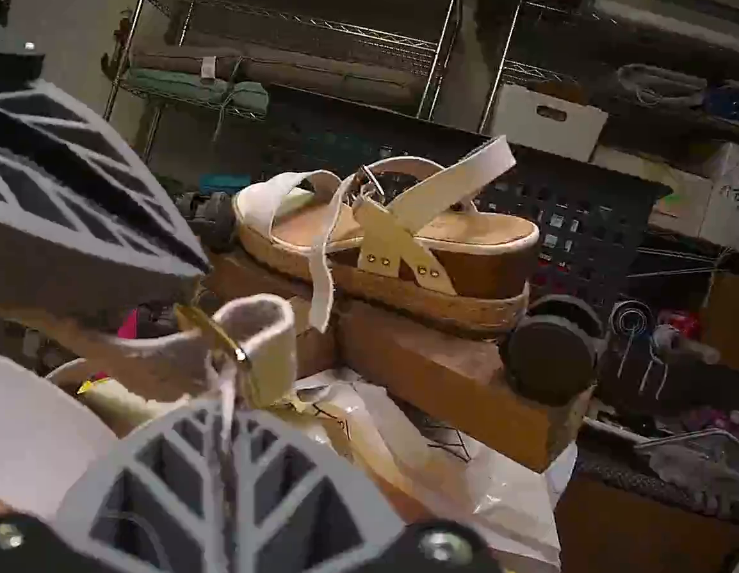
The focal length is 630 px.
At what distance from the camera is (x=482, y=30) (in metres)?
2.412

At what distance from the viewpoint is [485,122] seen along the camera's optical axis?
2220 mm

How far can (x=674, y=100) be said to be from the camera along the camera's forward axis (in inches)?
82.63

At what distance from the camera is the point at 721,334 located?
6.660 ft

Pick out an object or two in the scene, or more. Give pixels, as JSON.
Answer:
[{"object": "gold buckle", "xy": [220, 337]}]

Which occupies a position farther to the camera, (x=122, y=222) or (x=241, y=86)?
(x=241, y=86)

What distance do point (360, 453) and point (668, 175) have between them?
205.6 centimetres

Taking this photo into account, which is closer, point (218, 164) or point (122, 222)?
point (122, 222)

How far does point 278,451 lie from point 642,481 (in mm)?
1763

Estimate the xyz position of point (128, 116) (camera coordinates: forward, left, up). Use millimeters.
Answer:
(2688, 1085, 790)

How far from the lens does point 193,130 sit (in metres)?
2.597

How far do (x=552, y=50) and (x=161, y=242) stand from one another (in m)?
2.421

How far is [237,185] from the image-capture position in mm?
2375

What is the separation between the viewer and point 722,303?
6.666ft

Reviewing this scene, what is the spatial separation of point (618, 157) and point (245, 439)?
2.272 meters

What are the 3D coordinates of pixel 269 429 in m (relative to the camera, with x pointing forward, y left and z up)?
(0.106, 0.016, -0.025)

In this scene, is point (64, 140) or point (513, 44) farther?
point (513, 44)

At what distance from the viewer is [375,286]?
40.7 cm
